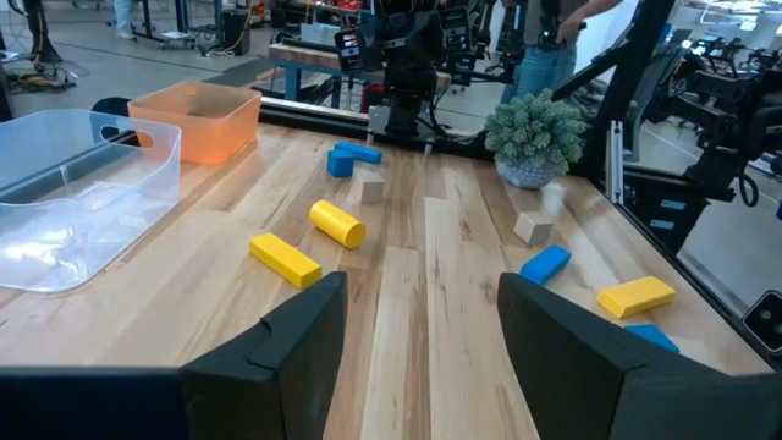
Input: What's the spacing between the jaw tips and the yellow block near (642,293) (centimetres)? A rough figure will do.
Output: 38 centimetres
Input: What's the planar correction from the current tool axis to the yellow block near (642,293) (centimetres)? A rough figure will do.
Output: right: 24 centimetres and down: 15 centimetres
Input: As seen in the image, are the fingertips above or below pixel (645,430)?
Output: above
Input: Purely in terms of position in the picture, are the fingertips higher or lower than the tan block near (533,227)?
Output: lower
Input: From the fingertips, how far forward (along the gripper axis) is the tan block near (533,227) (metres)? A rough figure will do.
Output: 0.35 metres
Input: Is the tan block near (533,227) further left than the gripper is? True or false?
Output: false
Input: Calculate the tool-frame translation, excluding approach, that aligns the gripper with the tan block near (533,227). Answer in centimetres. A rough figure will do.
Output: right: 16 centimetres and down: 11 centimetres
